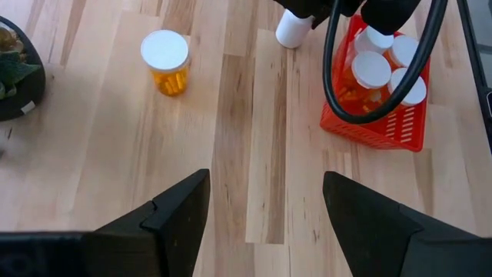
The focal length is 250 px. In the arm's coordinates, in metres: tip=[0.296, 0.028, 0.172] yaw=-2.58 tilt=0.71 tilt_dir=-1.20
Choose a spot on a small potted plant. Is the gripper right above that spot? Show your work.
Small potted plant: at (23, 79)
Where the gripper would land: (233, 212)
Gap right in the image ≈ -0.195 m
Gap up in the image ≈ 0.106 m
Image right, in the arm's axes = (cos(yaw), sin(yaw)) = (cos(-2.58), sin(-2.58)) = (-0.846, -0.533)
Image up, in the arm's axes = (-sin(yaw), cos(yaw)) = (0.533, -0.846)
Move = gap right × image right + gap up × image up = -0.195 × (-0.846, -0.533) + 0.106 × (0.533, -0.846) = (0.221, 0.014) m
Goal = tip + move = (0.296, 0.028) + (0.221, 0.014) = (0.517, 0.042) m
Length of the move = √(0.221² + 0.014²) = 0.221 m
Lined up (within 0.02 m)? 0.221 ≥ 0.02, so no
